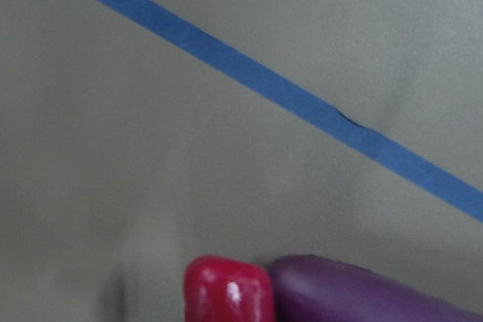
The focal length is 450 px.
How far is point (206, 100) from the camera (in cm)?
16.7
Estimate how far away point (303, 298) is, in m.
0.140
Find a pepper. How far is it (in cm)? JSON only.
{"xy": [228, 293], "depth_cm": 13.6}
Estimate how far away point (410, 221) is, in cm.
16.7
